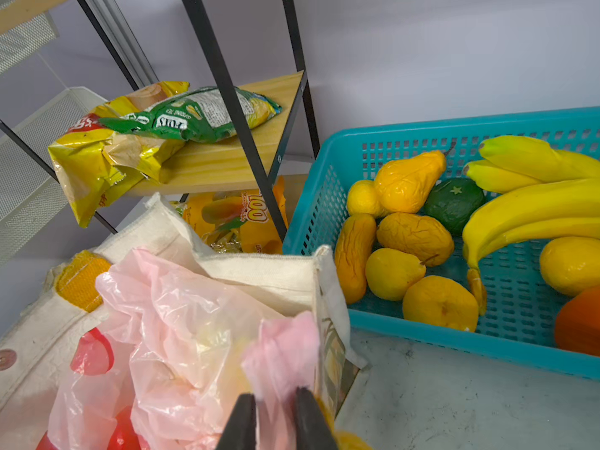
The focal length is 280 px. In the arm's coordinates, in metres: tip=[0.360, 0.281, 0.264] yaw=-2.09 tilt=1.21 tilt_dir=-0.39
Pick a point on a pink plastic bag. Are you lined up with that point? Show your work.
Pink plastic bag: pixel (281, 359)
Where the gripper would land if it went straight down: (268, 405)
Gap right in the image ≈ 0.008 m
Gap up in the image ≈ 0.009 m
Image right, in the arm's axes = (cos(yaw), sin(yaw)) = (cos(-2.09), sin(-2.09)) = (-0.496, -0.868)
Image up, in the arm's axes = (-sin(yaw), cos(yaw)) = (0.868, -0.496)
Move = gap right × image right + gap up × image up = 0.008 × (-0.496, -0.868) + 0.009 × (0.868, -0.496) = (0.004, -0.011) m
Goal = tip + move = (0.360, 0.281) + (0.004, -0.011) = (0.364, 0.270) m
Distance to move = √(0.004² + (-0.011)²) = 0.012 m
Lined up (within 0.02 m)? 0.012 < 0.02, so yes
